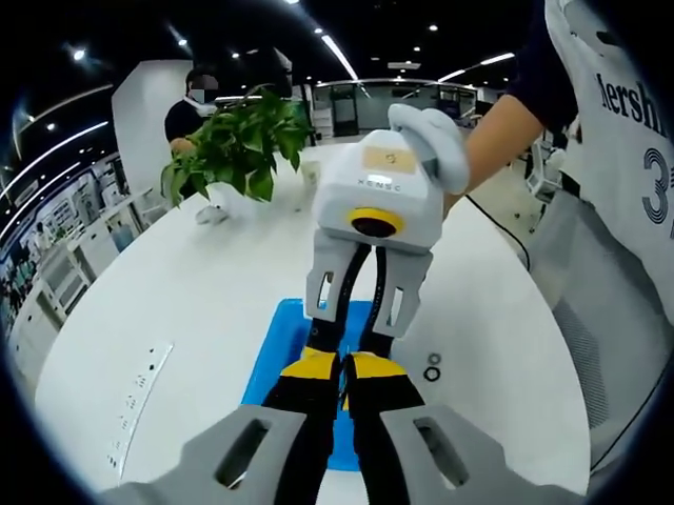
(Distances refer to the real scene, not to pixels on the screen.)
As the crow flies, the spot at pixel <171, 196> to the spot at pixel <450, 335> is 573 millimeters.
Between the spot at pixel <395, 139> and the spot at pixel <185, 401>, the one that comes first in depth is the spot at pixel <395, 139>.
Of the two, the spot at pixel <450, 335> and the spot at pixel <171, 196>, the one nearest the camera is the spot at pixel <450, 335>.
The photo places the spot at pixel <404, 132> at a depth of 105 millimeters.
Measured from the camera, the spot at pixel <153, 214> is 1631 millimeters away.
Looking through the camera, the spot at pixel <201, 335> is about 261 millimeters away.
